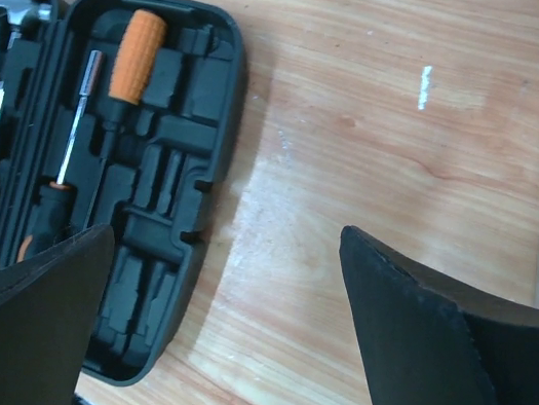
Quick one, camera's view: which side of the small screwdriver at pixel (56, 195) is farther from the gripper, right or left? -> left
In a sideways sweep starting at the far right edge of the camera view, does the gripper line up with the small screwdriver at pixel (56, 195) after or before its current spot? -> after
